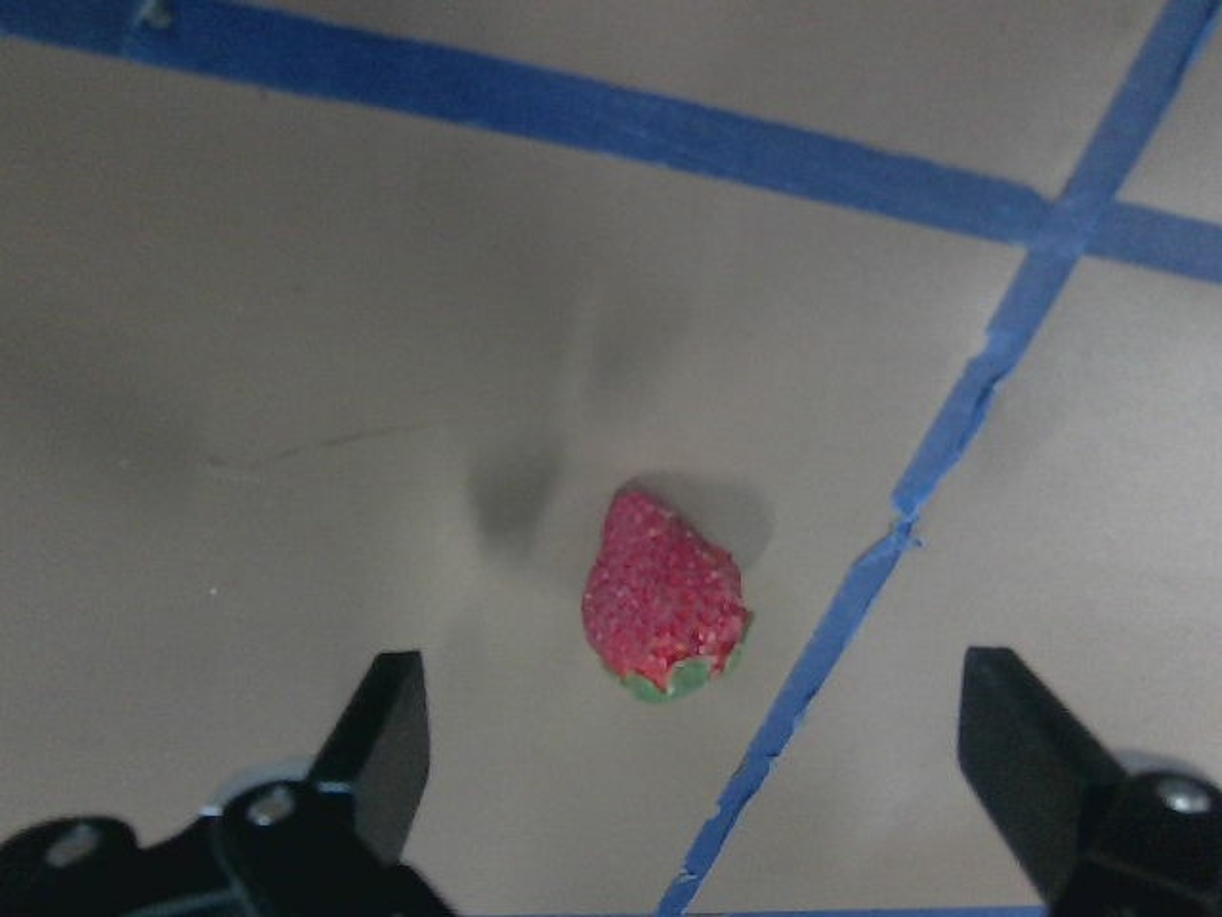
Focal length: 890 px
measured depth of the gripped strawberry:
6in.
